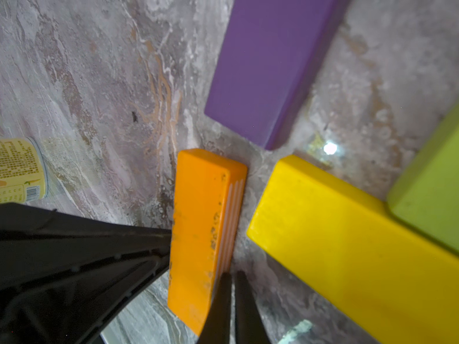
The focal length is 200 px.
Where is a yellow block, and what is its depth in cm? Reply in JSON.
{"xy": [424, 302], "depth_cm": 4.7}
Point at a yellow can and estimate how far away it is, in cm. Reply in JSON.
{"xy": [1, 164], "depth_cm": 20.7}
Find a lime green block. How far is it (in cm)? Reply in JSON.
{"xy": [450, 195], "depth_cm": 4.2}
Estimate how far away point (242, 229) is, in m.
0.09
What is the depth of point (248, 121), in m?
0.06
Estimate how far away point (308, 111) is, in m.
0.07
